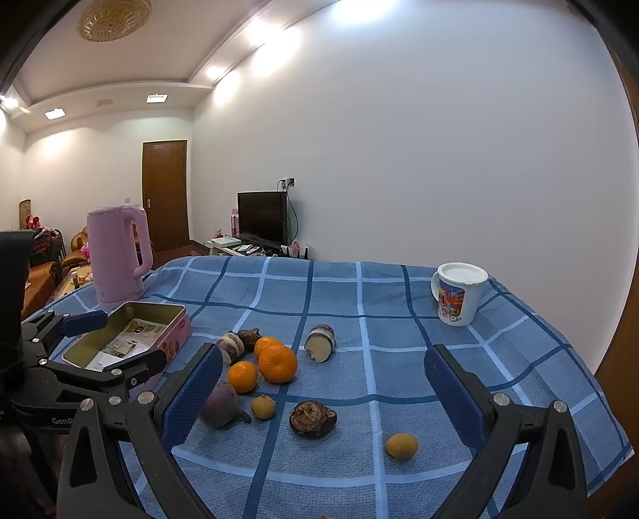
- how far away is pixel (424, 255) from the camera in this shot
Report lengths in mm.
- 1341 mm
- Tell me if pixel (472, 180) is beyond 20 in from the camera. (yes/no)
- Yes
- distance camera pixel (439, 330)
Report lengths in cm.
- 39.8 cm
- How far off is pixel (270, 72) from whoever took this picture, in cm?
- 183.4 cm
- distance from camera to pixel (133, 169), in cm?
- 300.2 cm
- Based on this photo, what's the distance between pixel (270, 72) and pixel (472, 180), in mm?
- 2205 mm
